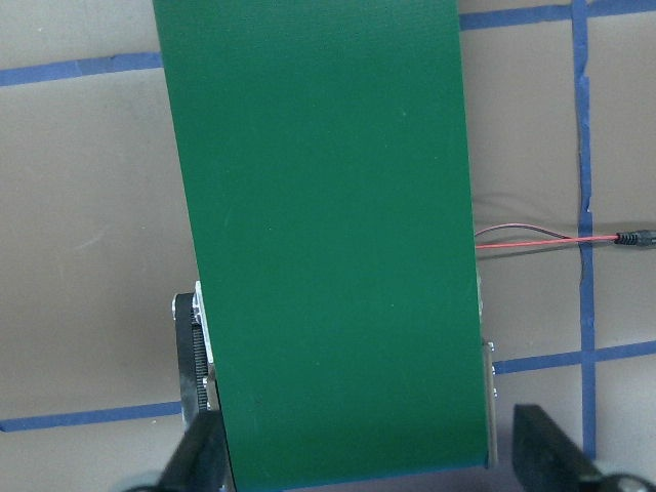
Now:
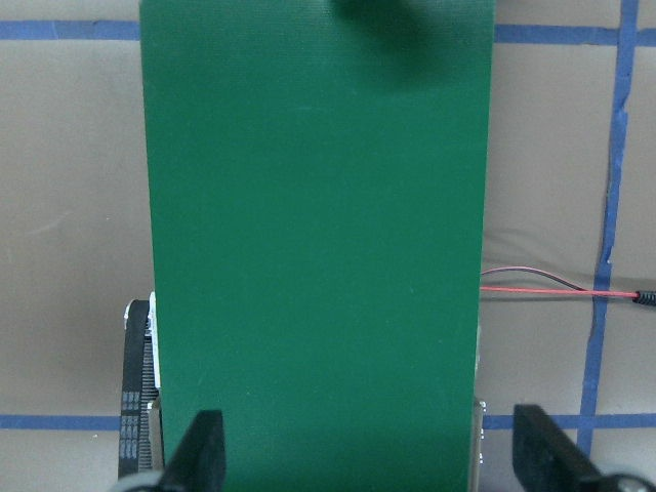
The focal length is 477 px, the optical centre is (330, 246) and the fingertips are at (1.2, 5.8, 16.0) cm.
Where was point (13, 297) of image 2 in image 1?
[68, 307]
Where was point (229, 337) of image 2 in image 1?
[266, 315]
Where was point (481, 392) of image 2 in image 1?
[488, 334]
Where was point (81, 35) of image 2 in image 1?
[102, 69]
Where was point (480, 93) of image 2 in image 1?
[452, 78]
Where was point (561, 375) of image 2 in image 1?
[559, 317]
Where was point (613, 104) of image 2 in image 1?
[574, 70]
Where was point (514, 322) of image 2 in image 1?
[511, 274]
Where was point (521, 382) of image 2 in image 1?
[524, 326]
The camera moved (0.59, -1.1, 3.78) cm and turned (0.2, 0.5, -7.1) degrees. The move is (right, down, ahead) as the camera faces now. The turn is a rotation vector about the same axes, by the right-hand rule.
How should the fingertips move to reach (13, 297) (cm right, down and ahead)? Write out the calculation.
Match in image 1: (68, 307)
Lens distortion: small
Corrected for the turn = (68, 307) rotated by (-0.2, -0.5, 7.1) degrees = (57, 276)
Parallax in x = 57 - 13 = 44 px
Pixels from centre = 57 - 330 = -273 px
Depth = (focal length * move right - pixels from centre * move ahead) / parallax = (477 * 0.59 - (-273) * 3.78) / 44 = (281.43 - (-1031.94)) / 44 = 1313.37 / 44 = 29.8 cm
Right of the camera = (x - centre x) * depth / focal length = (13 - 330) * 29.8 / 477 = -19.8 cm
Down from the camera = (y - centre y) * depth / focal length = (297 - 246) * 29.8 / 477 = 3.2 cm
From the fingertips = (right, down, depth) - fingertips = (-19.8, 3.2, 29.8) - (1.2, 5.8, 16.0) = (-21.0, -2.6, 13.8) cm
Would closing now pinch that exact spot? no
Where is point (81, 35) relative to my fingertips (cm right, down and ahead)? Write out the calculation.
Match in image 1: (102, 69)
Lens distortion: small
Corrected for the turn = (102, 69) rotated by (-0.2, -0.5, 7.1) degrees = (121, 43)
Parallax in x = 121 - 81 = 40 px
Pixels from centre = 121 - 330 = -209 px
Depth = (focal length * move right - pixels from centre * move ahead) / parallax = (477 * 0.59 - (-209) * 3.78) / 40 = (281.43 - (-790.02)) / 40 = 1071.45 / 40 = 26.8 cm
Right of the camera = (x - centre x) * depth / focal length = (81 - 330) * 26.8 / 477 = -14.0 cm
Down from the camera = (y - centre y) * depth / focal length = (35 - 246) * 26.8 / 477 = -11.9 cm
From the fingertips = (right, down, depth) - fingertips = (-14.0, -11.9, 26.8) - (1.2, 5.8, 16.0) = (-15.2, -17.7, 10.8) cm
Would closing now pinch that exact spot? no
